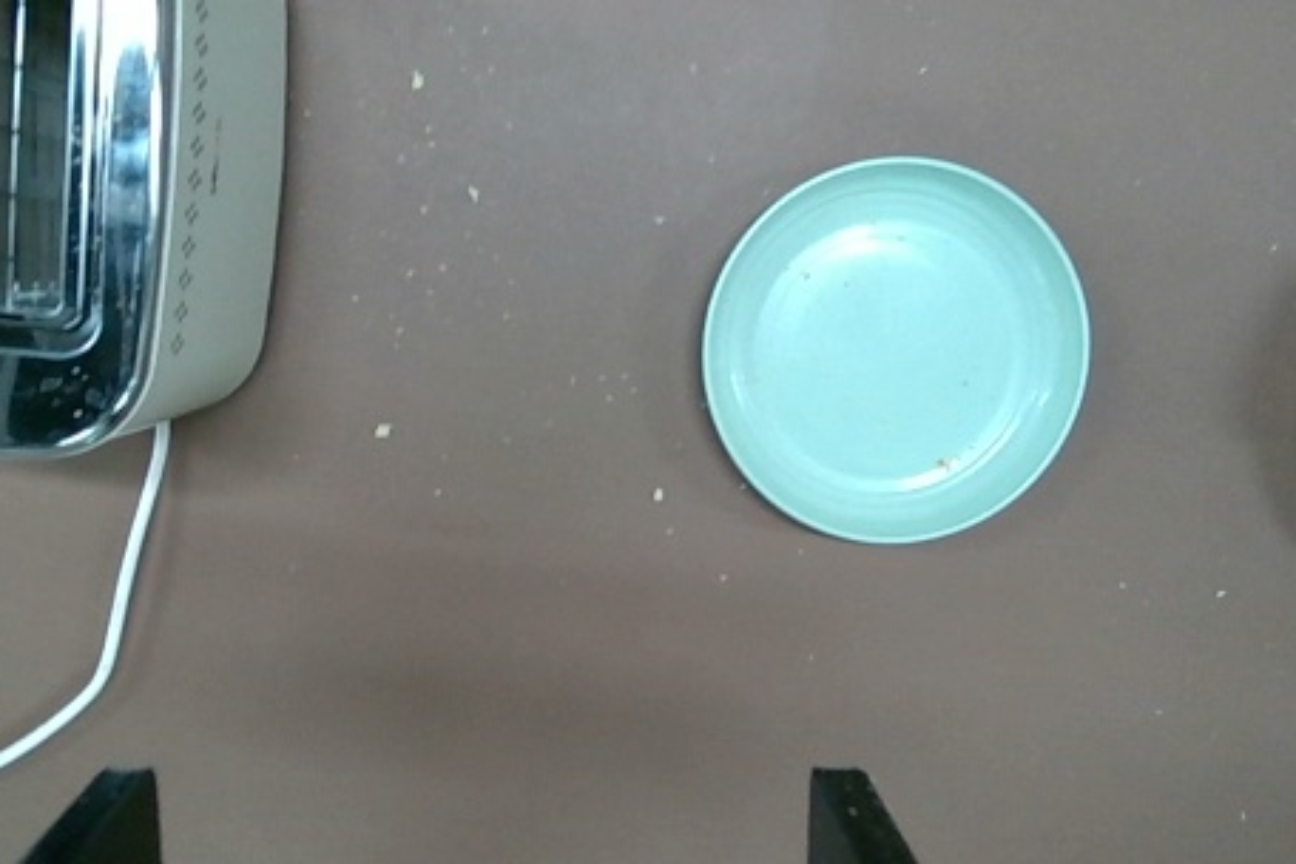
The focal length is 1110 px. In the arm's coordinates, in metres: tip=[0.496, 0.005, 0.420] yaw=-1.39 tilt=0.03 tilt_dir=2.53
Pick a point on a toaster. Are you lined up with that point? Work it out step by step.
Toaster: pixel (15, 143)
Going straight down, the gripper lands at: (558, 403)
Offset right in the image ≈ -0.200 m
Offset up in the image ≈ 0.126 m
Image right, in the arm's axes = (cos(yaw), sin(yaw)) = (cos(-1.39), sin(-1.39)) = (0.180, -0.984)
Image up, in the arm's axes = (-sin(yaw), cos(yaw)) = (0.984, 0.180)
Move = offset right × image right + offset up × image up = -0.200 × (0.180, -0.984) + 0.126 × (0.984, 0.180) = (0.088, 0.219) m
Goal = tip + move = (0.496, 0.005) + (0.088, 0.219) = (0.584, 0.224) m
Distance to move = √(0.088² + 0.219²) = 0.236 m
Lined up (within 0.02 m)? 0.236 ≥ 0.02, so no
